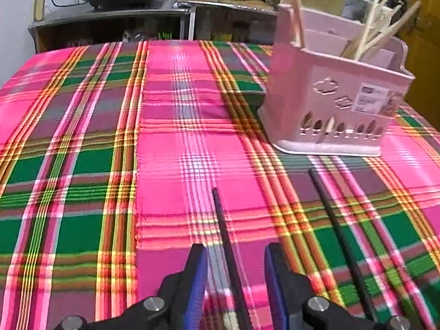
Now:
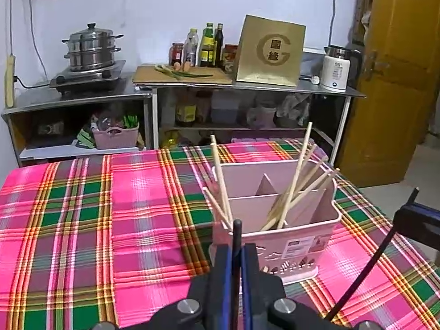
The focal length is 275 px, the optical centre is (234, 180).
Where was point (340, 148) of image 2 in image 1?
hidden
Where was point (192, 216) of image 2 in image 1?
[238, 85]
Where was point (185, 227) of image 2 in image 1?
[230, 91]
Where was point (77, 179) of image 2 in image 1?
[108, 53]
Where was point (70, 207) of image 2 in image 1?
[98, 72]
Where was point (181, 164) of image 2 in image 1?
[225, 51]
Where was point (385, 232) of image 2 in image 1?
out of view
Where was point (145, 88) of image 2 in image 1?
[183, 5]
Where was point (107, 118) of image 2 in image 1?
[140, 34]
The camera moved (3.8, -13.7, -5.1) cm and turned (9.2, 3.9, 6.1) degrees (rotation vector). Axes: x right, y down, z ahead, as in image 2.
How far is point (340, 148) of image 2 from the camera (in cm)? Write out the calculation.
Same point in image 1: hidden, so can't triangulate
Depth by eye: about 165.4 cm
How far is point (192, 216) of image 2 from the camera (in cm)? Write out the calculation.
Same point in image 1: (238, 85)
Lens distortion: too large to triangulate
Depth by eye: about 45.8 cm
